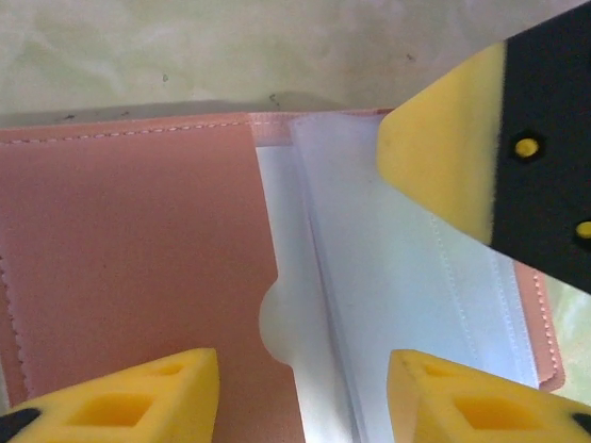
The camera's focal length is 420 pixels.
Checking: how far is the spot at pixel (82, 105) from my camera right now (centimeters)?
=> About 9.3 cm
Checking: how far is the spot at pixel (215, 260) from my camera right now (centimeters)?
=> About 9.9 cm
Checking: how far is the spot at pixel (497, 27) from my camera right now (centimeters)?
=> About 15.7 cm
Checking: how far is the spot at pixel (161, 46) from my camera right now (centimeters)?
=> About 10.1 cm
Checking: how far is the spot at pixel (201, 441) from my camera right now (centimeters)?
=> About 8.1 cm
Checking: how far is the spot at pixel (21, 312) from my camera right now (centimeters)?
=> About 8.4 cm
